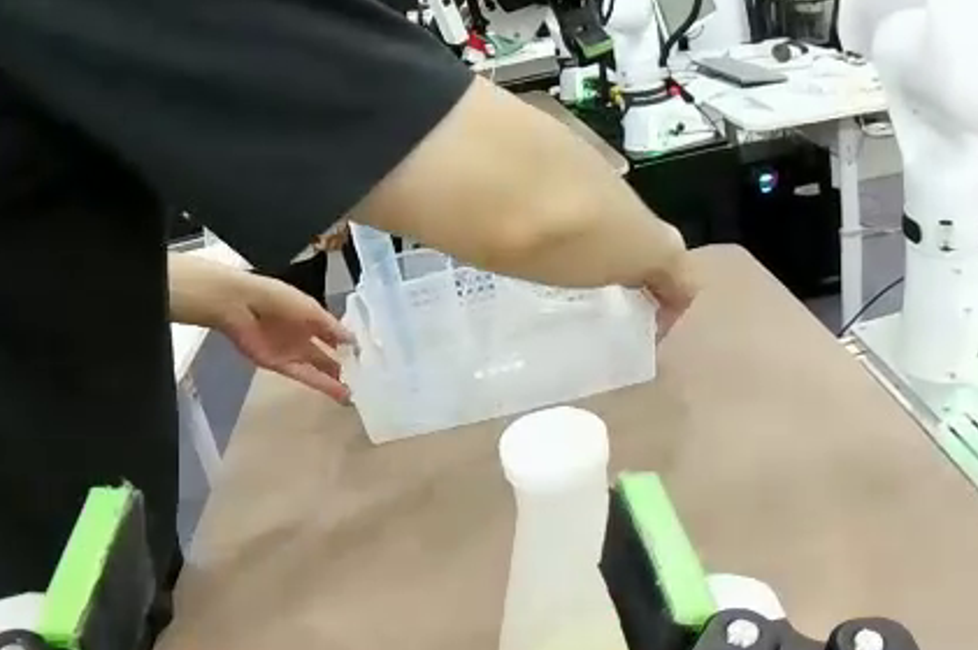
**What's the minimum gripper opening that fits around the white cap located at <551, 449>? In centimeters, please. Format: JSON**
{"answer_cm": 5.1}

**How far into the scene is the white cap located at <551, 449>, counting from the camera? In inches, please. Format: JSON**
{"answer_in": 14.9}

